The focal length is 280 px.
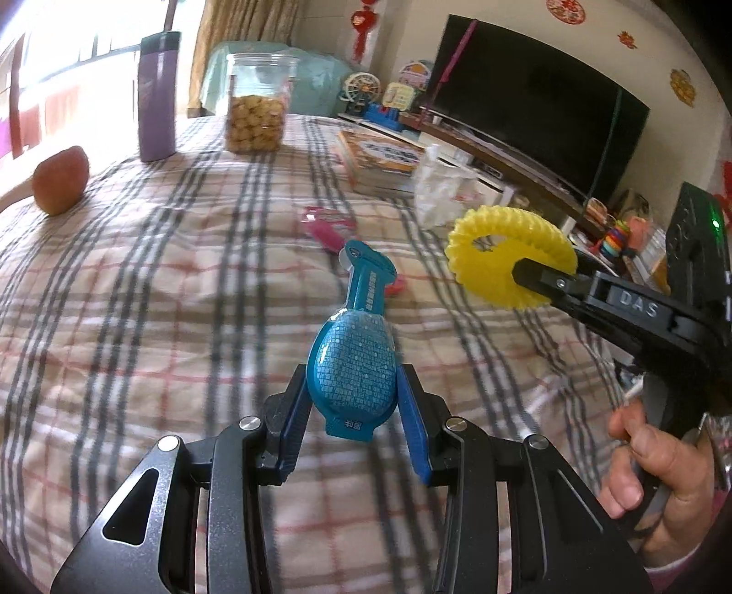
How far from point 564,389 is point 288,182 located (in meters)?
0.34

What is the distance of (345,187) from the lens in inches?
12.26

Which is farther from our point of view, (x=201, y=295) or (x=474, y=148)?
(x=474, y=148)

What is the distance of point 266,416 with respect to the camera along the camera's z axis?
8.4cm

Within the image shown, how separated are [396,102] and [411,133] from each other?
10.88 inches

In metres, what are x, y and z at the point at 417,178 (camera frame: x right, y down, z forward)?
(0.067, -0.126, 0.266)

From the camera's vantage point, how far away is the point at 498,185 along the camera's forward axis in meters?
1.20

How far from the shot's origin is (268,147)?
353 mm

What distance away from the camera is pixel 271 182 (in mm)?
285

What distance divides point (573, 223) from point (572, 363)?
1.32 m

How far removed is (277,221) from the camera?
22.6 centimetres

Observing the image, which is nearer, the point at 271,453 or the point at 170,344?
the point at 271,453

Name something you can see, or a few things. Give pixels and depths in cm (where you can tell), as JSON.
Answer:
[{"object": "apple", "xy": [60, 181]}, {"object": "snack jar", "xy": [256, 105], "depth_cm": 29.4}, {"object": "pink wrapper", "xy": [327, 224], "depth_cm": 21.0}, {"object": "blue wrapper", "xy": [352, 366], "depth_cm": 11.2}, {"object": "purple cup", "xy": [158, 98], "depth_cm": 23.4}]

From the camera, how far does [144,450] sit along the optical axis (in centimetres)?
9.4

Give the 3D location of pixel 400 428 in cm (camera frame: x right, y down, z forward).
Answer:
(2.5, 6.7, 13.6)

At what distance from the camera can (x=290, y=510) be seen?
0.317 feet

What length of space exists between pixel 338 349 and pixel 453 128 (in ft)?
5.57

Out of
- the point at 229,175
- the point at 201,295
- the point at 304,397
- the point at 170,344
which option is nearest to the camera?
the point at 304,397
